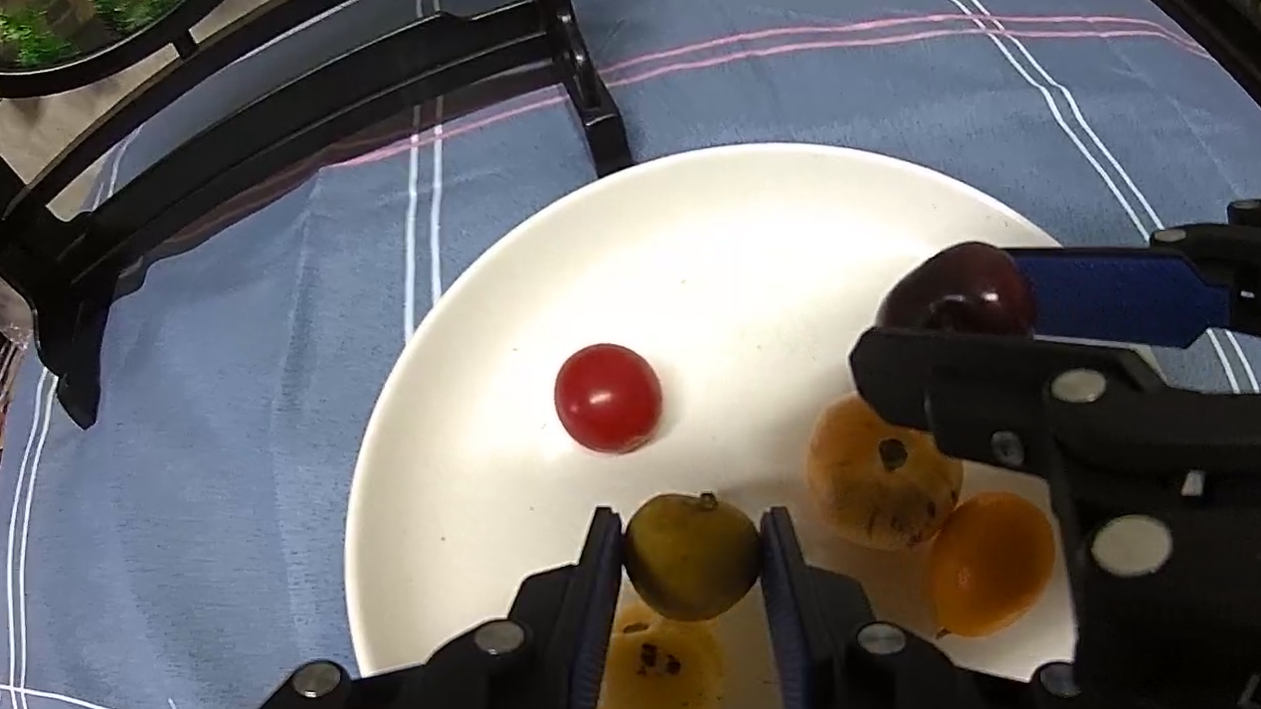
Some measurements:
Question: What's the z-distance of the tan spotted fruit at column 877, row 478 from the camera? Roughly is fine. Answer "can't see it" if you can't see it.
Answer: 15 cm

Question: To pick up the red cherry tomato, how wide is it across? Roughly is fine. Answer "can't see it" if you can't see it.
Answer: 3 cm

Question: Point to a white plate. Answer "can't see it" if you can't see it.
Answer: column 748, row 225

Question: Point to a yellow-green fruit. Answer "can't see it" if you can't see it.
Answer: column 690, row 555

